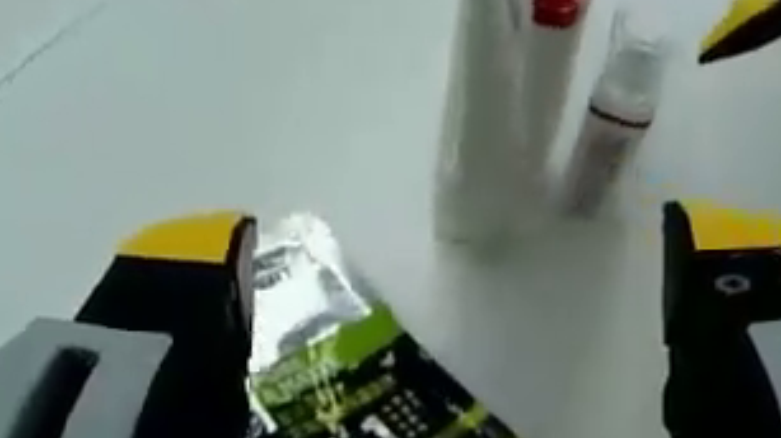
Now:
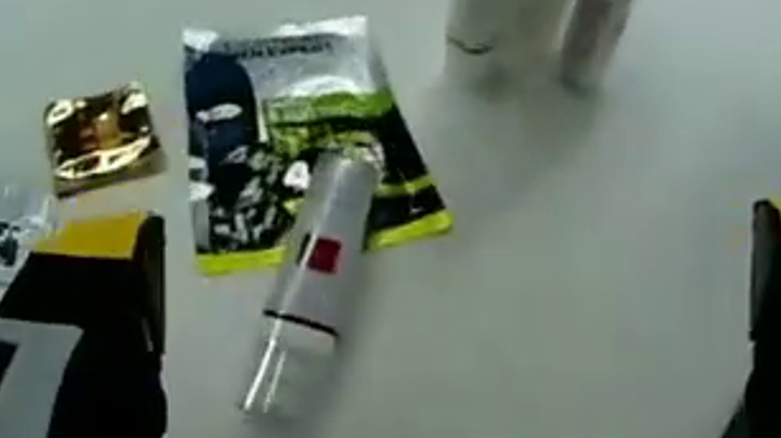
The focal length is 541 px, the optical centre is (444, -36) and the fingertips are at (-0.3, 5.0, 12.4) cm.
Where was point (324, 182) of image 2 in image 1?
out of view
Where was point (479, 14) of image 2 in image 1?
[473, 189]
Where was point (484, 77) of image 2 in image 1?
[485, 241]
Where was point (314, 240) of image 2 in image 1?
out of view
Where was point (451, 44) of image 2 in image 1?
[444, 240]
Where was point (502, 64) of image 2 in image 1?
[503, 223]
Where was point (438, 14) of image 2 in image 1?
[419, 195]
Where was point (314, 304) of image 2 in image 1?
out of view
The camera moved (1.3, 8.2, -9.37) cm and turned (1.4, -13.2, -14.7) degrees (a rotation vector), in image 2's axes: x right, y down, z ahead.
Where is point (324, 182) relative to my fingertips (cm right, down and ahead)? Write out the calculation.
In image 1: out of view, so can't triangulate
Depth ≈ 21.2 cm
Right of the camera ≈ -5.1 cm
Down from the camera ≈ 9.2 cm
Offset = (right, down, depth) − fingertips = (-5.1, 9.2, 21.2) − (-0.3, 5.0, 12.4) = (-4.8, 4.2, 8.8) cm
If I closed now, would that point be between the fingertips? no
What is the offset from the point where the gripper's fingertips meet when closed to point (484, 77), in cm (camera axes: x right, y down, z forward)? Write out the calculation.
In image 1: (485, 241)
Lens distortion: too large to triangulate
Depth ≈ 31.5 cm
Right of the camera = (x − centre x) × depth / focal length = (484 − 444) × 31.5 / 541 = 2.3 cm
Down from the camera = (y − centre y) × depth / focal length = (77 − (-36)) × 31.5 / 541 = 6.6 cm
Offset = (right, down, depth) − fingertips = (2.3, 6.6, 31.5) − (-0.3, 5.0, 12.4) = (2.6, 1.6, 19.1) cm
If I closed now, would that point be between the fingertips? no
